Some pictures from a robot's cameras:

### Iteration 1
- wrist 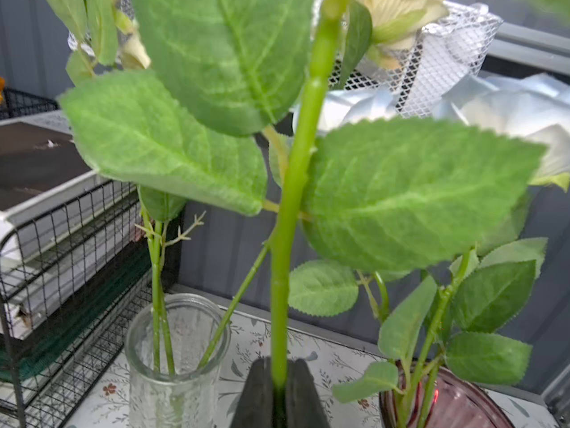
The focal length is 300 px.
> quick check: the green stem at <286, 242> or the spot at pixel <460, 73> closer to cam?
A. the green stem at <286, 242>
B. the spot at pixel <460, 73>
A
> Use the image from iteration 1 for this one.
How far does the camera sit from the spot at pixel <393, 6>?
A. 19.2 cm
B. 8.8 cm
A
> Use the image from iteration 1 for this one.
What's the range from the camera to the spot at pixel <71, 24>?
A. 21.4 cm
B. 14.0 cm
A

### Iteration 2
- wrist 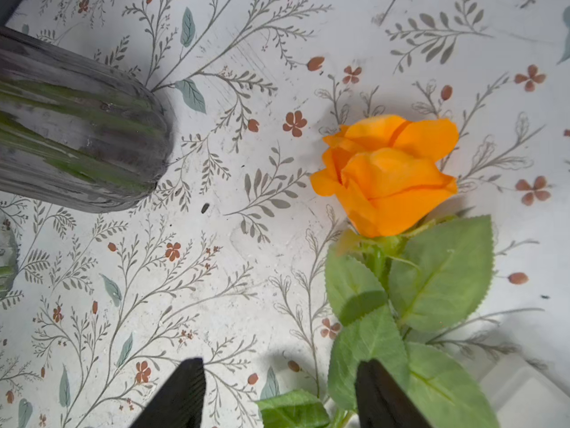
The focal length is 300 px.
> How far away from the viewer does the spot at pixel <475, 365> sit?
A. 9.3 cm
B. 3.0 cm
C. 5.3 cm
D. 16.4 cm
D
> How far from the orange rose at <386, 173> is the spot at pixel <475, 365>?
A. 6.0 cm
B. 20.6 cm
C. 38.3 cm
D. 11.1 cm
D

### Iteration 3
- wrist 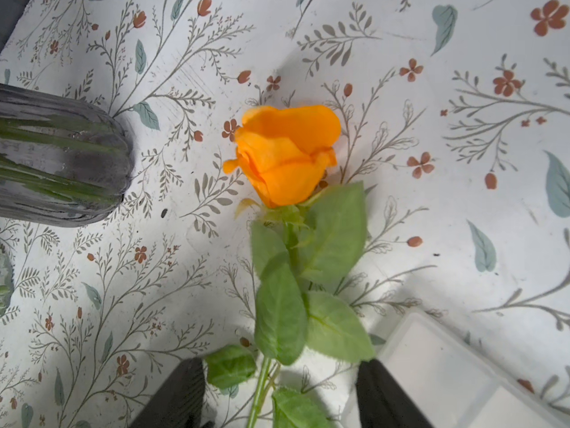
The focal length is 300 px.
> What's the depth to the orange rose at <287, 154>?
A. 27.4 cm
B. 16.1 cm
B
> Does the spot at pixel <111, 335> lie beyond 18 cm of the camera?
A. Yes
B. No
A
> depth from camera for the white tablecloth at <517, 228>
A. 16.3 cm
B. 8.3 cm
A

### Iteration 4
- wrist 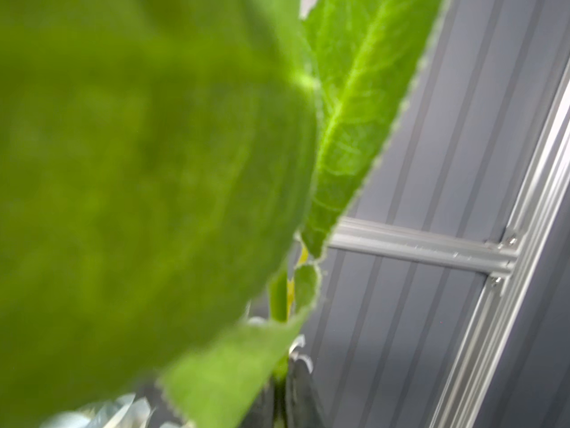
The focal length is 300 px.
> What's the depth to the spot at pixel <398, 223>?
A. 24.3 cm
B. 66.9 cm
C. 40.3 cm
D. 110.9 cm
C
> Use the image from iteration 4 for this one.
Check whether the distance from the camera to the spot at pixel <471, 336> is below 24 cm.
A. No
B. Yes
A
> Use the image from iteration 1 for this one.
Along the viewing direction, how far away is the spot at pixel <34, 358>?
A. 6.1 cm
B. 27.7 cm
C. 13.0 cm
B
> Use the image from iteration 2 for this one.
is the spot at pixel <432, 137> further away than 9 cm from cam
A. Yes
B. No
A
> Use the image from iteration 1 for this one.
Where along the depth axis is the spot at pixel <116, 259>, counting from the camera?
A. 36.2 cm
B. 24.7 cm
A
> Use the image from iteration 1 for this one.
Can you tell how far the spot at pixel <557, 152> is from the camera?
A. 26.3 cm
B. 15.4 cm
B
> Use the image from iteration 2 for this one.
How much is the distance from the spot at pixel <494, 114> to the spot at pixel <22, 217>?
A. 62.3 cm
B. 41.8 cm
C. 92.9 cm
B
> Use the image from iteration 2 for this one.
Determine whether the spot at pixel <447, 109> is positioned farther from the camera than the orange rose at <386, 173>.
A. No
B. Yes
B
